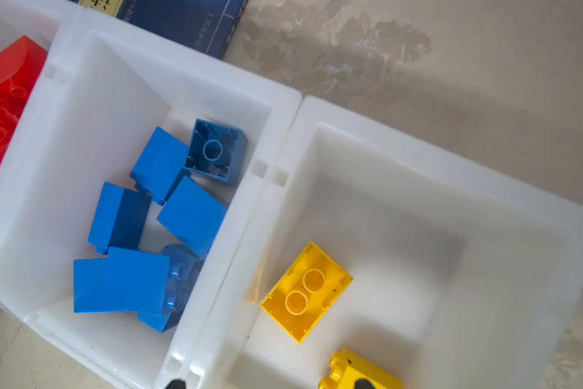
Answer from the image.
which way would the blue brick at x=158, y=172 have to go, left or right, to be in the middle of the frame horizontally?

Right

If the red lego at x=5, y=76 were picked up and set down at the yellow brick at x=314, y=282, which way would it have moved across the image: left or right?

Right

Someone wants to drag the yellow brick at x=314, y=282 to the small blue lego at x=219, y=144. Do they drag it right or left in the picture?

Left

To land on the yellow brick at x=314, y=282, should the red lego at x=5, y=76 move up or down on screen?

Down

